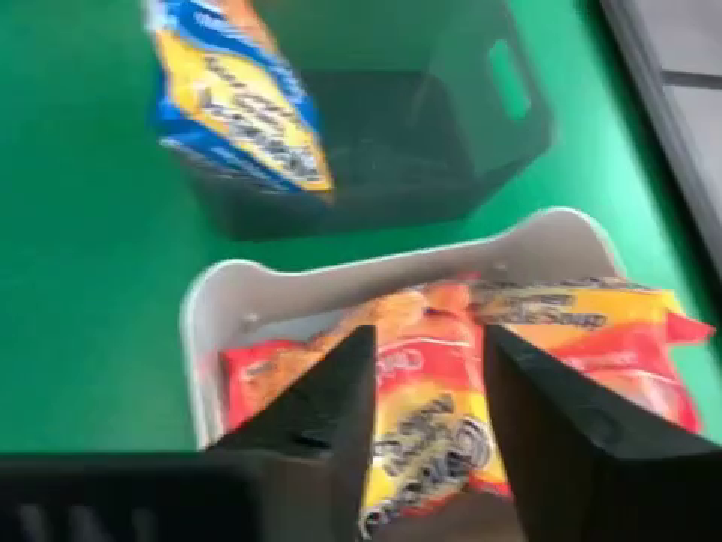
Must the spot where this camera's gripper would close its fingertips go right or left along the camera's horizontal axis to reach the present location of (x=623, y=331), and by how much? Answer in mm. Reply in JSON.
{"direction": "right", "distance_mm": 80}

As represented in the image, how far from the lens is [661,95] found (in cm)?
38.2

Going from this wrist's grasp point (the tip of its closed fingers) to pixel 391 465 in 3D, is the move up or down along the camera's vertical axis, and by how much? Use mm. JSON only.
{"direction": "down", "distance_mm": 58}

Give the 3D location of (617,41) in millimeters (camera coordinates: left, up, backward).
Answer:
(-219, 196, -403)

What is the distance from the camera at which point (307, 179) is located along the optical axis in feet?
0.872

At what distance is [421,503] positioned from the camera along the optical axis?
19.4 cm

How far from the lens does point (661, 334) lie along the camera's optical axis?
0.185m

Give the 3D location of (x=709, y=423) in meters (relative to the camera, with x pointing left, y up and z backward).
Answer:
(-0.218, -0.096, -0.292)

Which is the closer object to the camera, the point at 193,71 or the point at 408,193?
the point at 193,71

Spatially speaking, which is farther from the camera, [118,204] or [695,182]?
[695,182]

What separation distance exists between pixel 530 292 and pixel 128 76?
27.5 centimetres

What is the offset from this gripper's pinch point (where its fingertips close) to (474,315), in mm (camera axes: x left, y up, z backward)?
(-33, -2, -108)

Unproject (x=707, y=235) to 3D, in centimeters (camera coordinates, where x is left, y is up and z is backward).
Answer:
(-24.8, 2.5, -33.4)

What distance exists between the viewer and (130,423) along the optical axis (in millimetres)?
241

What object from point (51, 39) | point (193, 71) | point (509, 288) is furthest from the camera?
point (51, 39)

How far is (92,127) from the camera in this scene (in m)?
0.296

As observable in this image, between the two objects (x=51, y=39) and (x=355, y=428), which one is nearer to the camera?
(x=355, y=428)

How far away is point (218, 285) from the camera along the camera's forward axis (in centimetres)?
20.9

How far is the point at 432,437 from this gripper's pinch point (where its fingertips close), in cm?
8.9

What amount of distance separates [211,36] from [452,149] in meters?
0.177

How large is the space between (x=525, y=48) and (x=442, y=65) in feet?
0.245

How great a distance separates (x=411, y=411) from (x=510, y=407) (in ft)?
0.336

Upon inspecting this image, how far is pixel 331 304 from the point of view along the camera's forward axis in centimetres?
26.9

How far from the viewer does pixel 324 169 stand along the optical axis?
283 millimetres

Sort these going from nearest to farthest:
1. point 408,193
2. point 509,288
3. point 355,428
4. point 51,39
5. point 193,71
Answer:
1. point 355,428
2. point 193,71
3. point 509,288
4. point 408,193
5. point 51,39

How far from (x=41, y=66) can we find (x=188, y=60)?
0.170 m

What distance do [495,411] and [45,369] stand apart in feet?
0.758
